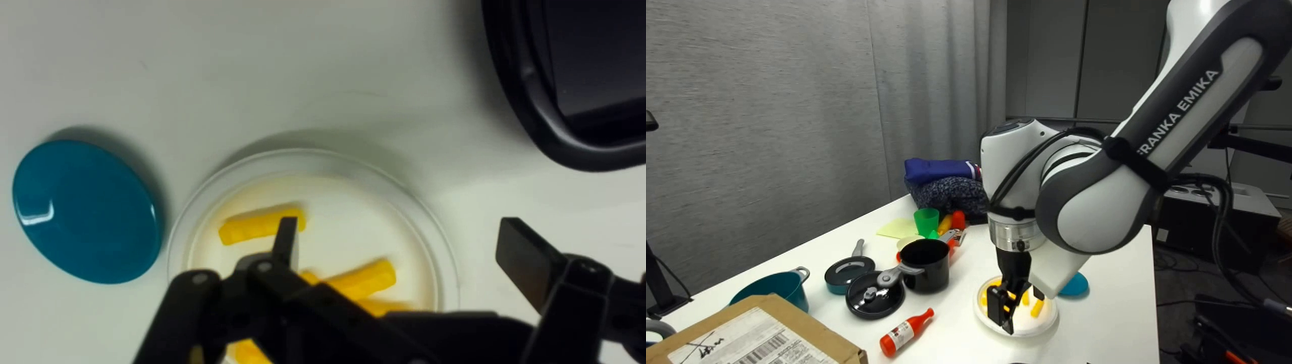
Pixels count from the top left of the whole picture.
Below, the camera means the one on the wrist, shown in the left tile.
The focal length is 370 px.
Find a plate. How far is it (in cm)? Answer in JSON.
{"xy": [348, 212], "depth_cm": 21.8}
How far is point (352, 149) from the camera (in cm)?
20.7
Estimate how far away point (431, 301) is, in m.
0.228
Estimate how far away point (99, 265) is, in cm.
24.7
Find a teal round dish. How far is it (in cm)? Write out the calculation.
Pixel: (86, 212)
Opposite edges: (28, 152), (146, 271)
Span in pixels = sqrt((146 - 28)^2 + (271 - 152)^2) = 168 px
Physical span: about 9.8 cm
Distance from the camera = focal length * physical span / span in pixels = 370 * 9.8 / 168 = 21.6 cm
